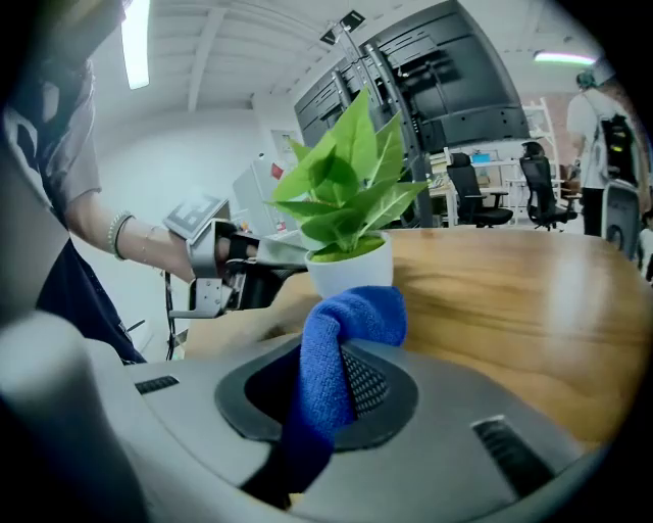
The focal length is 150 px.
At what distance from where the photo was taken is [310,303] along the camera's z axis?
24.0 cm

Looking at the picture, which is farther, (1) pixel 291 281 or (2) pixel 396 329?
(1) pixel 291 281

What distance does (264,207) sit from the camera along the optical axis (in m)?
1.431

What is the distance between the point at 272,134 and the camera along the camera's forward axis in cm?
173.5

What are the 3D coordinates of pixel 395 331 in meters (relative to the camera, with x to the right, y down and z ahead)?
(0.055, 0.056, 0.109)

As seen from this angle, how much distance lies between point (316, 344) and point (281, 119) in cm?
277.7

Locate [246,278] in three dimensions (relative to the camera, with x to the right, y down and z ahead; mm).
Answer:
(-104, 24, 191)

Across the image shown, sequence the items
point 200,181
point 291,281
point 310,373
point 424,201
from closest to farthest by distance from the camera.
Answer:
point 310,373, point 291,281, point 424,201, point 200,181

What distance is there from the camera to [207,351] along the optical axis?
0.185m

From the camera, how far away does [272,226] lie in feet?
4.875

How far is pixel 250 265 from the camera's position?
172 mm

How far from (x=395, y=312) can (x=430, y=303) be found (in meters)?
0.085

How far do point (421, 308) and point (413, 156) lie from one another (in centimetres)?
54.6

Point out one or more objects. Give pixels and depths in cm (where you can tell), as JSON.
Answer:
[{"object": "flower pot", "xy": [349, 275]}, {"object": "cloth", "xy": [352, 312], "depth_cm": 10.2}]

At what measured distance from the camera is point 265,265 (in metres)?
0.171

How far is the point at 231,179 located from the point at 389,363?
213.0cm

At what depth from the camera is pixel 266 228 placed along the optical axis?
1542 millimetres

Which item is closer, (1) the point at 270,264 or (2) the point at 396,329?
(2) the point at 396,329
